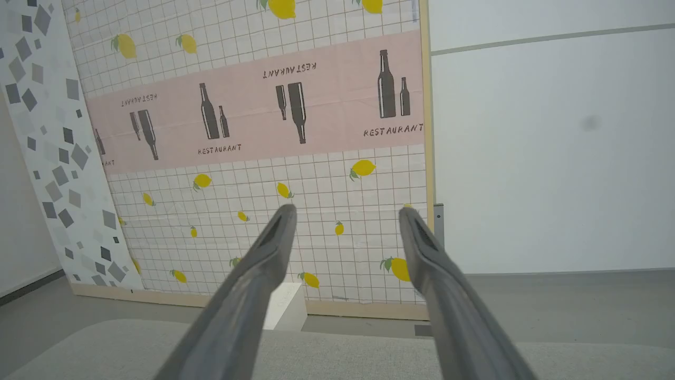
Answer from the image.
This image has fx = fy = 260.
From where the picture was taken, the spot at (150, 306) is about 1153 mm away.
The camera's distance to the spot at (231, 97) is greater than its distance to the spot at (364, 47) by 116 mm.
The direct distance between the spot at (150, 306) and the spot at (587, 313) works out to 1690 mm.
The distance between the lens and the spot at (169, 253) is 1063 mm.
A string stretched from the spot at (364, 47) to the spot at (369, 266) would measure 673 mm.
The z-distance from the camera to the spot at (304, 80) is 777 mm.
